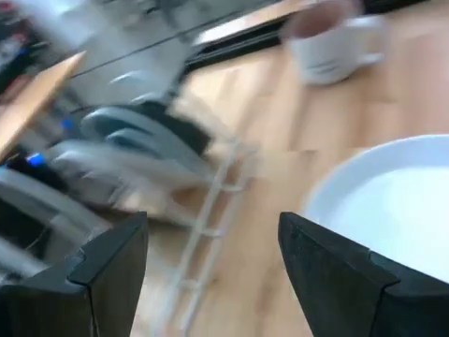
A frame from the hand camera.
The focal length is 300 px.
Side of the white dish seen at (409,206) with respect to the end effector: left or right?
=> right
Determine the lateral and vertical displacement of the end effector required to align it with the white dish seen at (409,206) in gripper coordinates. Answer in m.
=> right: 0.209 m, down: 0.078 m
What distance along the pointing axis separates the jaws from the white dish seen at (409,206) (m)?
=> 0.171 m
